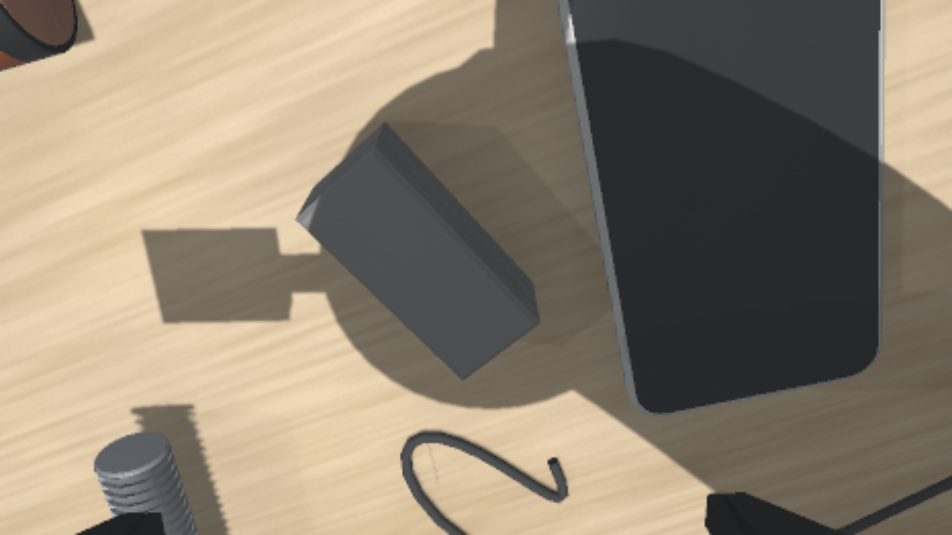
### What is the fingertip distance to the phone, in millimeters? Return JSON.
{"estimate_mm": 120}

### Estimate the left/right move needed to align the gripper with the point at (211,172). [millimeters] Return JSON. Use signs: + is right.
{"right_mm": -59}

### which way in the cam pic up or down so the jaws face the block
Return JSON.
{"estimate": "up"}

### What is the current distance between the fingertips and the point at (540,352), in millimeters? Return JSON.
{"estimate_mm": 98}

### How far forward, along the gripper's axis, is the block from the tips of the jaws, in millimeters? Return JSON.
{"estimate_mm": 62}

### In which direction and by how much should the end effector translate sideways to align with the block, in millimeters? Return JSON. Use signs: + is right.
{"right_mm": -4}

